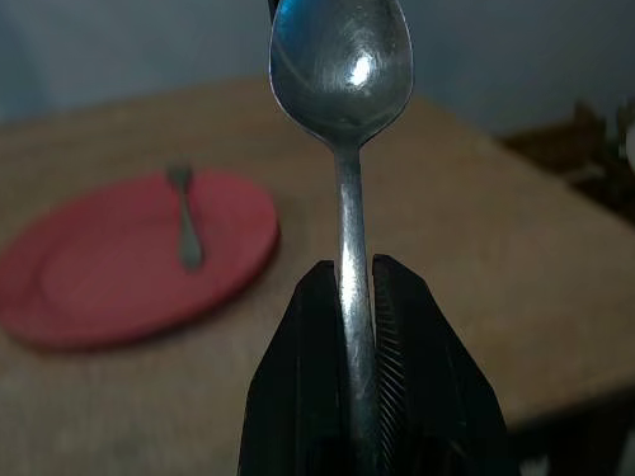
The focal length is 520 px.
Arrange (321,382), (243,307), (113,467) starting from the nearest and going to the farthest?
(321,382)
(113,467)
(243,307)

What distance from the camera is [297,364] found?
0.074m

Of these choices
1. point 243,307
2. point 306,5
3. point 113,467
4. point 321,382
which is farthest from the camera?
point 243,307

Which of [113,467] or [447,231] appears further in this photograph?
[447,231]

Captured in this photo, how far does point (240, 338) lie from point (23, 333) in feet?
0.398

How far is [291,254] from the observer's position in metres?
0.333

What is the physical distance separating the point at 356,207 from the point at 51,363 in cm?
23.1

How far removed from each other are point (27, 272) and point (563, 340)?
32.9 cm

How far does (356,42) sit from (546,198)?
276 millimetres

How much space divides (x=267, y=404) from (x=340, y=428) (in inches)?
0.42

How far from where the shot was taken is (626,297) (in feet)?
0.871

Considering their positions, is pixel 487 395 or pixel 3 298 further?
pixel 3 298

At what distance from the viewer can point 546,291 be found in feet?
0.910

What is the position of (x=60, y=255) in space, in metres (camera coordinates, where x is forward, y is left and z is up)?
(0.360, 0.184, -0.013)

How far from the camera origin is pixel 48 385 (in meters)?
0.256

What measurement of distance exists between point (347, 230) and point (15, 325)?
0.257m

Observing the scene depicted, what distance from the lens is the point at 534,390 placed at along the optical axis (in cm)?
22.7

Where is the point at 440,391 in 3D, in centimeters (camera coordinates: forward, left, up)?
(7.0, -1.6, -2.0)

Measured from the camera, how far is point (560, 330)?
0.831 feet

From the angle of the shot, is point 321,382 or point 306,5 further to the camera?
point 306,5

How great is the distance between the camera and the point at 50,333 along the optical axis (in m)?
0.275

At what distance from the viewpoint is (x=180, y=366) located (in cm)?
25.9

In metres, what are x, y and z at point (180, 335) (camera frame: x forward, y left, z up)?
(0.279, 0.074, -0.053)
